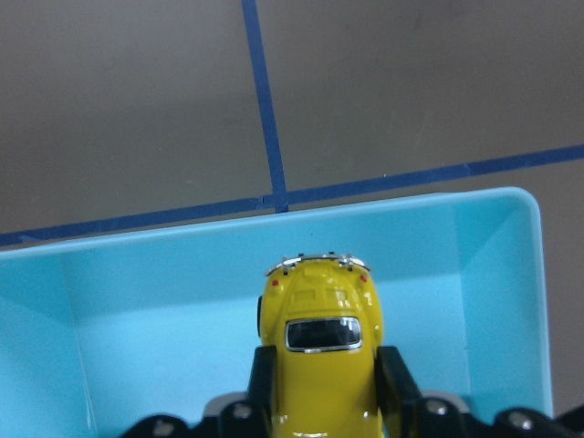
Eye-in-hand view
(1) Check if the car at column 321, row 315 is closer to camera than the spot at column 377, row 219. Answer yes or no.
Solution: Yes.
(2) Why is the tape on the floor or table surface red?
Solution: The tape on the surface is blue, not red.
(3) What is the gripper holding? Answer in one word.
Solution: Car
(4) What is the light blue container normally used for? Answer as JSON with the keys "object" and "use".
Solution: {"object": "light blue container", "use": "holding or storing things"}
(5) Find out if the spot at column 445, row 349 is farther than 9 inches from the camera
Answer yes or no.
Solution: Yes.
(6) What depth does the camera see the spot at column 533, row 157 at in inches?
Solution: About 11.7 inches.
